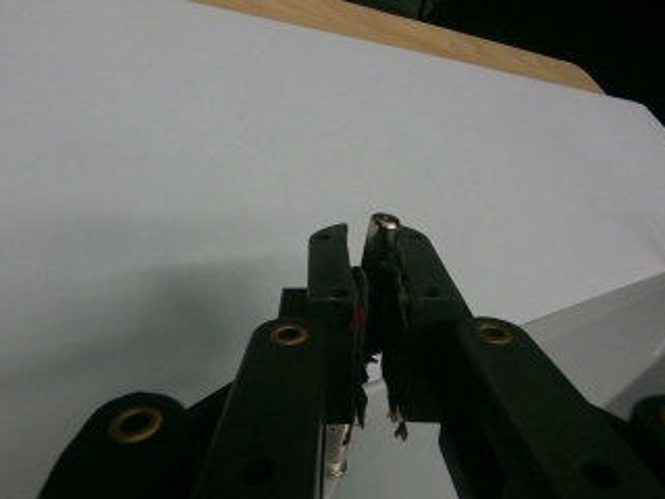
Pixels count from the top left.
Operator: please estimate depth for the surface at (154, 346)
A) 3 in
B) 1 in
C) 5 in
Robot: C)
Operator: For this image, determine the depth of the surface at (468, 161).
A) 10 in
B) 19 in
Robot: A)
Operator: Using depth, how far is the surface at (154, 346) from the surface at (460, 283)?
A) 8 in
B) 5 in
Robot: B)
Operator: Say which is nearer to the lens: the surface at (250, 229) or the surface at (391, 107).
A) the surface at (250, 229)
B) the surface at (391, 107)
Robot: A)
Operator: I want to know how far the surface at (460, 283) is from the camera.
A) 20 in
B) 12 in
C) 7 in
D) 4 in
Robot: C)
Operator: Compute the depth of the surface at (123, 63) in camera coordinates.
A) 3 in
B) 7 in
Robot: B)
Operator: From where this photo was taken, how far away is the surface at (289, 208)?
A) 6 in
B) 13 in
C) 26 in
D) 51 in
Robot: A)
